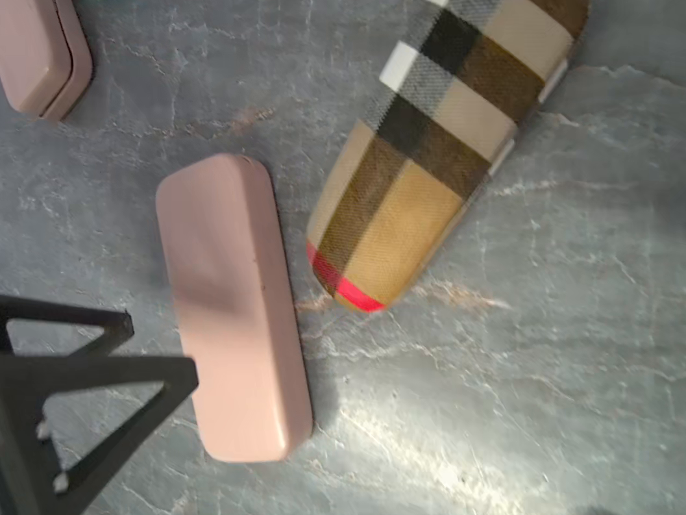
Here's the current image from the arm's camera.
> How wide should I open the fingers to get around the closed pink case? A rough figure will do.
Approximately 71 mm.
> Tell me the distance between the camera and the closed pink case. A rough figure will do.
Approximately 241 mm.
